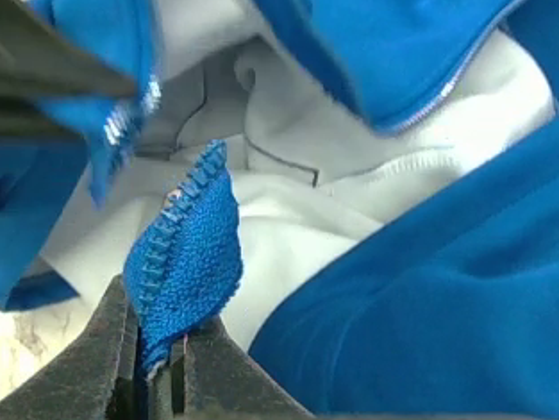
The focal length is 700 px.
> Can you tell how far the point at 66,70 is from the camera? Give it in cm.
About 20.0 centimetres from the camera.
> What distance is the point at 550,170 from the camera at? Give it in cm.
About 33.0 centimetres from the camera.
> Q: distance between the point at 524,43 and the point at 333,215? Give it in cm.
The distance is about 16.2 centimetres.
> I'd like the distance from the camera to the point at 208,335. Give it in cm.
10.7 centimetres.
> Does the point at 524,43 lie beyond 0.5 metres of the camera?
No
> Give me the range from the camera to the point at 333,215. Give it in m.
0.369 metres or so.
